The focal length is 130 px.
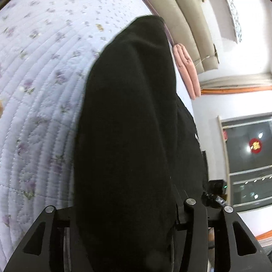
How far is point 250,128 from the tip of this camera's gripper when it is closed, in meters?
2.497

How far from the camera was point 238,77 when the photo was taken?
1757mm

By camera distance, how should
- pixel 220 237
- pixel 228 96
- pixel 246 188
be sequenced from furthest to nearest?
1. pixel 228 96
2. pixel 246 188
3. pixel 220 237

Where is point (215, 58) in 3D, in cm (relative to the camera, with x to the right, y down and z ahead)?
(127.8, -130.1, 154.3)

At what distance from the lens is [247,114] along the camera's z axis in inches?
64.56

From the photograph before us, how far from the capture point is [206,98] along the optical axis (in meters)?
2.240

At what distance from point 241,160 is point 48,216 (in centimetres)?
234.2

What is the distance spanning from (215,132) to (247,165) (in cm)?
84.0

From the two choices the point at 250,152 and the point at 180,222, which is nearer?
the point at 180,222

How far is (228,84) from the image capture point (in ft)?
6.229

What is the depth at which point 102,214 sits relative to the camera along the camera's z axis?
2.38 inches

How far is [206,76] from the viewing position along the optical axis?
2142 millimetres

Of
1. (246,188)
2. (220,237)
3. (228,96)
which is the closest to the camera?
(220,237)

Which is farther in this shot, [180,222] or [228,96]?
[228,96]

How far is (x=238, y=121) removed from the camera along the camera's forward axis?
5.759 feet

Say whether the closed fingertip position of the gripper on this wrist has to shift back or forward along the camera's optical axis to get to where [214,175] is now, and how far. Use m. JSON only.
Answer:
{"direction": "forward", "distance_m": 1.554}

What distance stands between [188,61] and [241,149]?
1628 millimetres

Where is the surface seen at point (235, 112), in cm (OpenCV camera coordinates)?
(180.7, -46.0, 179.1)

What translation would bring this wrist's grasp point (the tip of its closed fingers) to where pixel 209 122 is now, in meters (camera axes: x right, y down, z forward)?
(1.305, -0.296, 1.898)

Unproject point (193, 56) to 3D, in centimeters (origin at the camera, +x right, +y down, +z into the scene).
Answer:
(87.0, -124.5, 156.6)

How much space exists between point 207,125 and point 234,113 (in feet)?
1.963

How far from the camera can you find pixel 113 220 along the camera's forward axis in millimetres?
60

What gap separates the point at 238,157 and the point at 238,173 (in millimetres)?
275

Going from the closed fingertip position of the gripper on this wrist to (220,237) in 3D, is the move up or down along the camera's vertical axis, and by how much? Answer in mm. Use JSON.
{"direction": "down", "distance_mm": 23}

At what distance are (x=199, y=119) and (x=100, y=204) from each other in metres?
2.426

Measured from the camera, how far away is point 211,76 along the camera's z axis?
6.861 feet
